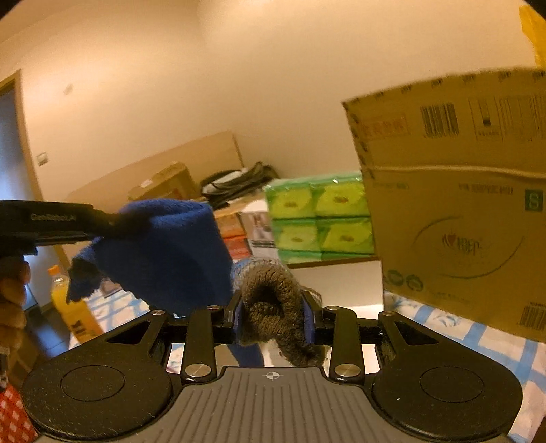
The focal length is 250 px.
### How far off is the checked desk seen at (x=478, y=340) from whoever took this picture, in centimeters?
Somewhere near 29.1 cm.

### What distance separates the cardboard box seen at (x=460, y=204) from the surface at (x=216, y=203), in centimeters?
I get 131.0 cm.

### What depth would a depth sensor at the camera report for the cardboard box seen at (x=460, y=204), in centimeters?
The cardboard box seen at (x=460, y=204) sits about 29.3 cm away.

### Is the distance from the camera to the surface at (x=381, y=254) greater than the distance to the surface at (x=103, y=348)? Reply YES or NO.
YES

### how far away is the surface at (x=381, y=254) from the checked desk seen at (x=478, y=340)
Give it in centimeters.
Approximately 26.7 cm.

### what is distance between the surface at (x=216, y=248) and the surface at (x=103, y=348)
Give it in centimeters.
It comes to 17.1 cm.

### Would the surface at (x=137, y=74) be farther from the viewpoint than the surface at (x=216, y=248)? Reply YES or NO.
YES

